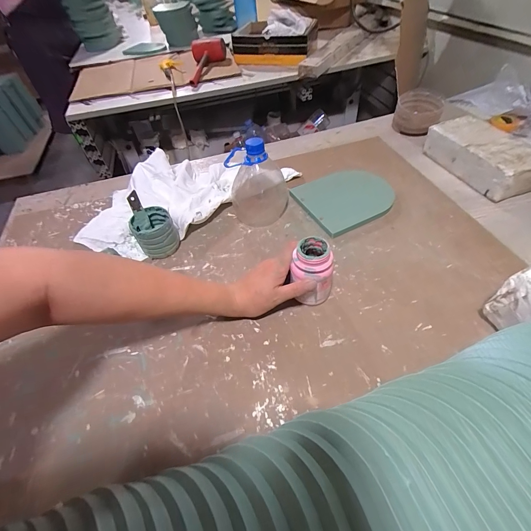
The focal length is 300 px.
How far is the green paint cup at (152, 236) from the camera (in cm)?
49.7
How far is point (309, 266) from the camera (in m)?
0.378
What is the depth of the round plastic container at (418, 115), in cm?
70.0
